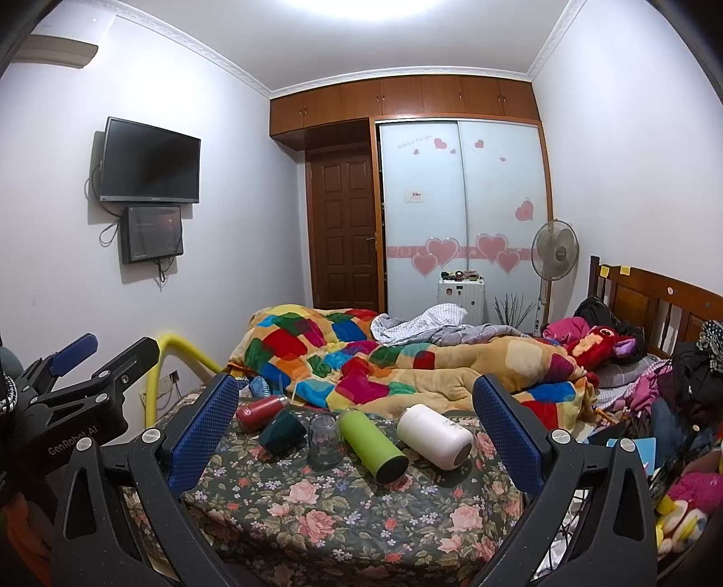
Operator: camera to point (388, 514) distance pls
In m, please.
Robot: The depth is 0.335 m.
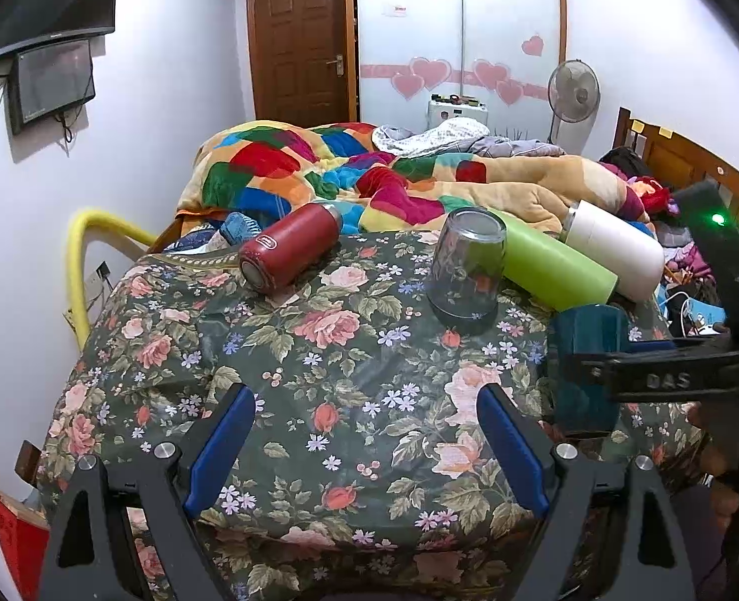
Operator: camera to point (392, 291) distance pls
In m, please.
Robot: The depth is 0.304 m.
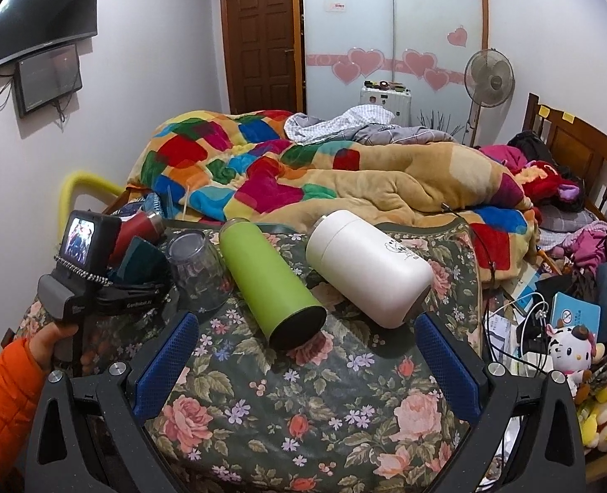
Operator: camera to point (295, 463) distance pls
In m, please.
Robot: The depth is 0.171 m.
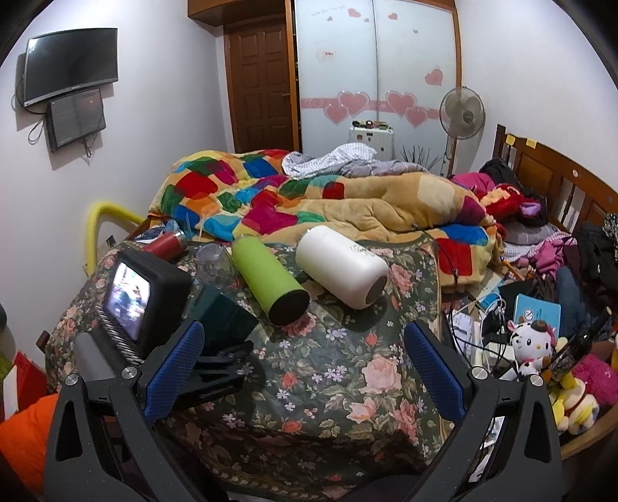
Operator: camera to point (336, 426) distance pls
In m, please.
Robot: The depth is 0.218 m.
